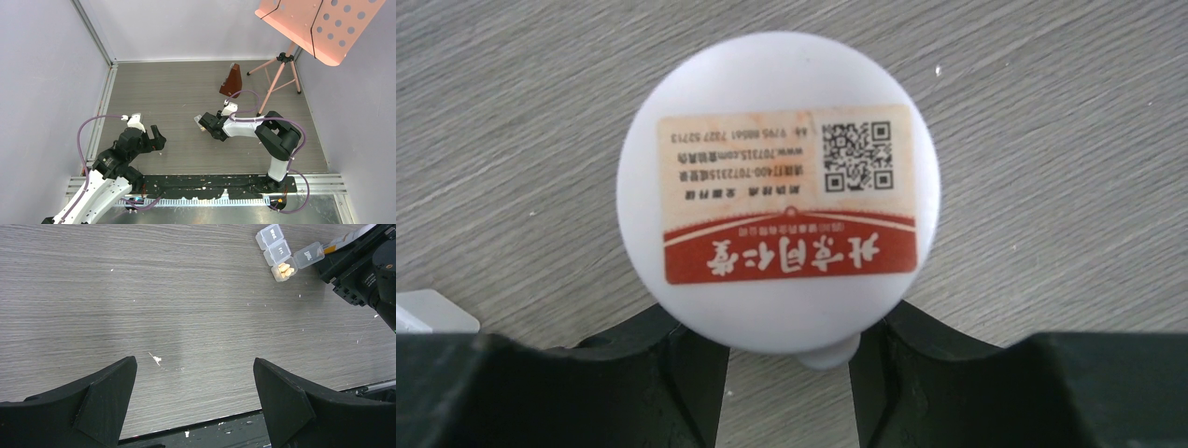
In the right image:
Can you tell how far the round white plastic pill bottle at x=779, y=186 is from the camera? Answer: I'd estimate 71 millimetres.
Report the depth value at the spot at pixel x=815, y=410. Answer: The depth is 153 millimetres.
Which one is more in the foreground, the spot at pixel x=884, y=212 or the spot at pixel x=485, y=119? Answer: The spot at pixel x=884, y=212 sits closer.
